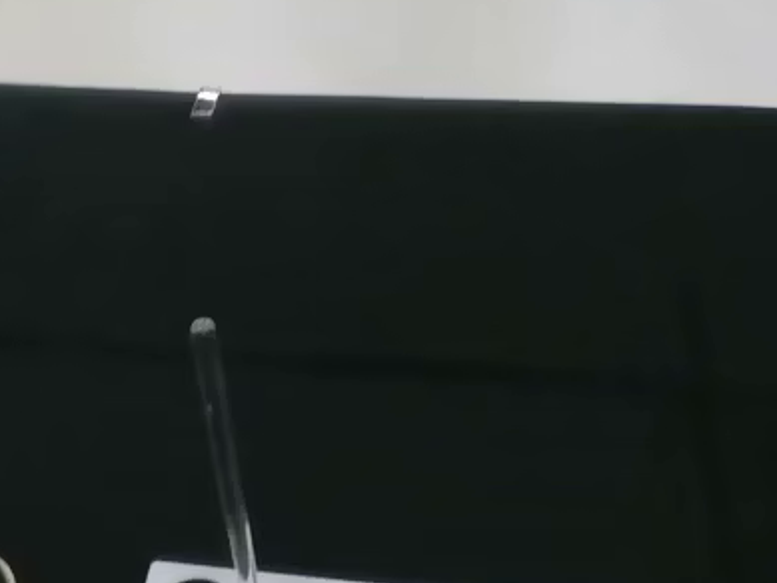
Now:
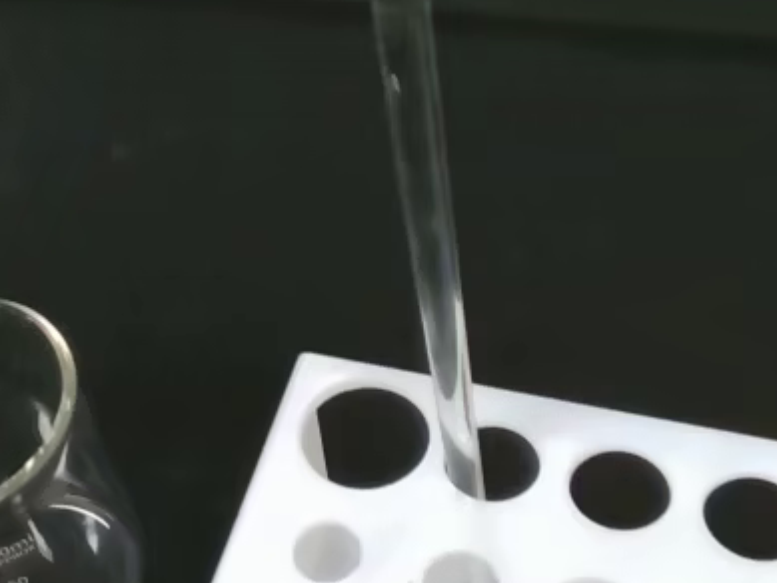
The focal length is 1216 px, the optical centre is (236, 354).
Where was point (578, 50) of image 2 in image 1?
[305, 371]
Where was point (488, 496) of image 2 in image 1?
out of view
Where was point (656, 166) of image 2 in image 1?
[359, 444]
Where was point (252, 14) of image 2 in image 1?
[84, 352]
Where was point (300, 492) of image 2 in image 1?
out of view
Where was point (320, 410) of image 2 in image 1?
out of view
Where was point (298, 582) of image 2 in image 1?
out of view
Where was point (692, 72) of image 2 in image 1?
[376, 384]
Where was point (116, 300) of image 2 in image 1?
[5, 552]
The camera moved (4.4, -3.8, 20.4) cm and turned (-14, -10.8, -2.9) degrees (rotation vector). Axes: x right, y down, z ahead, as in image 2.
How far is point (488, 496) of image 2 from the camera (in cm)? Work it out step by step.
Same point in image 1: out of view, so can't triangulate
Estimated depth: about 28.3 cm
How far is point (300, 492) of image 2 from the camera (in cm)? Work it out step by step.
Same point in image 1: out of view, so can't triangulate
Estimated depth: about 28.4 cm
